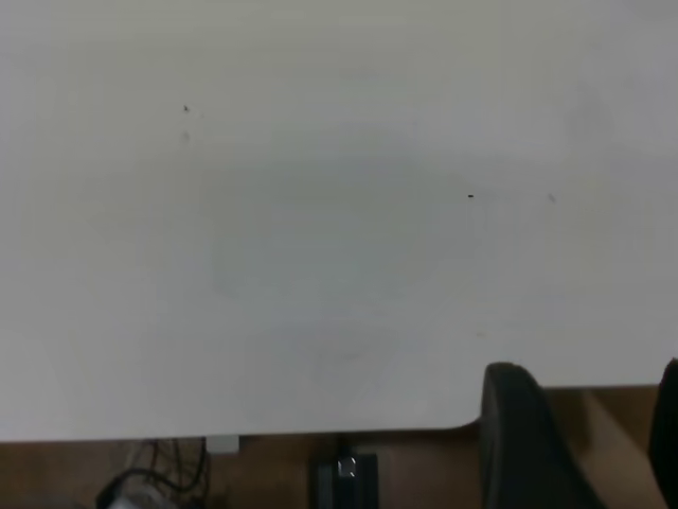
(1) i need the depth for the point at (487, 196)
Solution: 464 mm.
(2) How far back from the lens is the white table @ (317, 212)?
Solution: 457 mm.
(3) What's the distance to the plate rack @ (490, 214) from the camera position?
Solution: This image doesn't seem to have a plate rack in it.
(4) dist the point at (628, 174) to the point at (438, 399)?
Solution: 214 mm.
